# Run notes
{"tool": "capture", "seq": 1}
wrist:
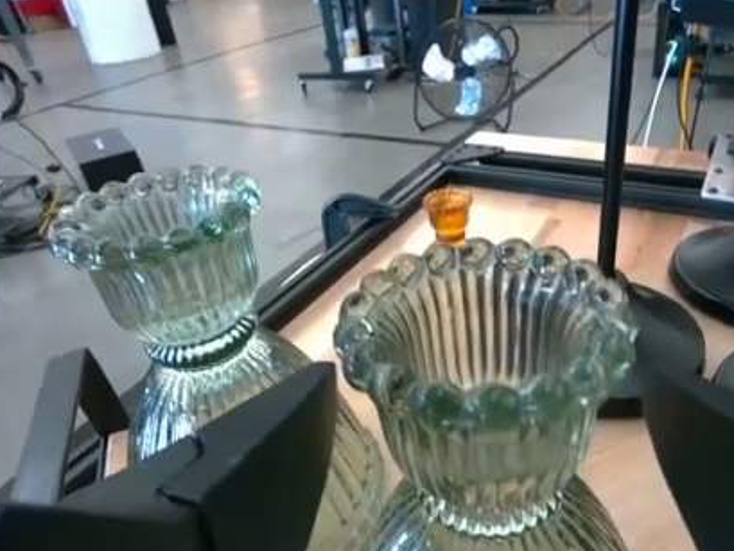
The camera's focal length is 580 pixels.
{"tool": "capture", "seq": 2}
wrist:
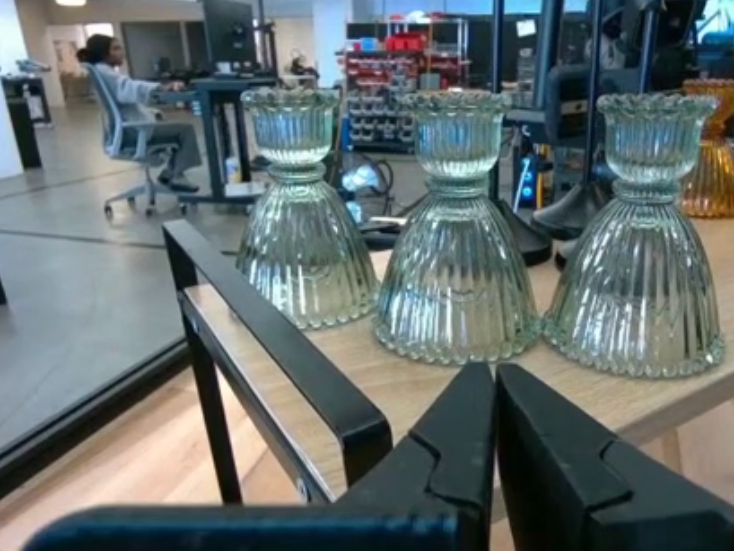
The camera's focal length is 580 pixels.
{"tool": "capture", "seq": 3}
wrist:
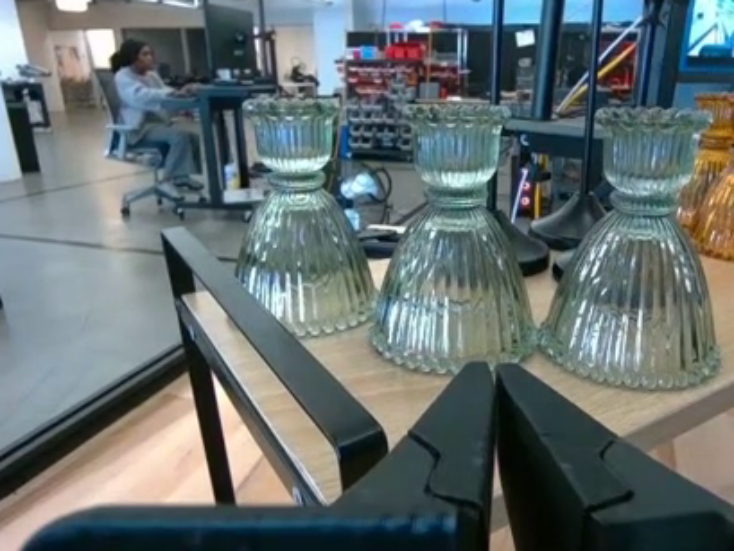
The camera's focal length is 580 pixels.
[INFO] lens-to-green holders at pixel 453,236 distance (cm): 20
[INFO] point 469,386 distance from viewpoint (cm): 9
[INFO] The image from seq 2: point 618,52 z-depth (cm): 45
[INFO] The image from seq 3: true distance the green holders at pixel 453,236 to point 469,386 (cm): 11
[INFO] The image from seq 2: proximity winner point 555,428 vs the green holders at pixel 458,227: point 555,428
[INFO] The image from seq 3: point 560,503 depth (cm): 6
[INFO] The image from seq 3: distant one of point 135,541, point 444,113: point 444,113
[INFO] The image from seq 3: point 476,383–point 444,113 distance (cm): 12
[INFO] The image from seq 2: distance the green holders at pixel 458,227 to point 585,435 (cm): 13
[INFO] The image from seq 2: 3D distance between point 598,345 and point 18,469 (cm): 36
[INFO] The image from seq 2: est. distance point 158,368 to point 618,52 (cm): 44
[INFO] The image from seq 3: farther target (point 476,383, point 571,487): point 476,383
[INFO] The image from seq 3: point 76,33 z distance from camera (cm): 403
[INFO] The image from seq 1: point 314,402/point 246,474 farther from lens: point 314,402
